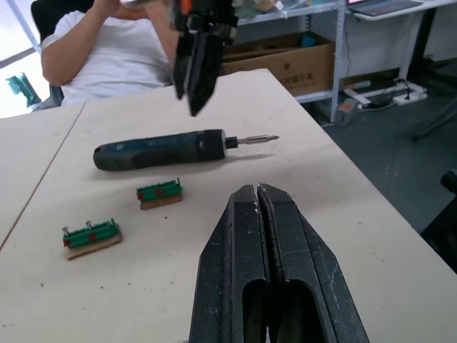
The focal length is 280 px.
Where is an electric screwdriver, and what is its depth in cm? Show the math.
Position in the image: (207, 144)
Endpoints: (93, 158), (278, 137)
Size in pixels = √((278 - 93)² + (158 - 137)²) = 186 px
Actual size ≈ 23.4 cm
Depth = focal length · actual size / size in pixels = 280 · 23.4 / 186 = 35.2 cm
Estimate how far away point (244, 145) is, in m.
0.370
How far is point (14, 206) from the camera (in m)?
0.331
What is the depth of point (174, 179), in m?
0.303
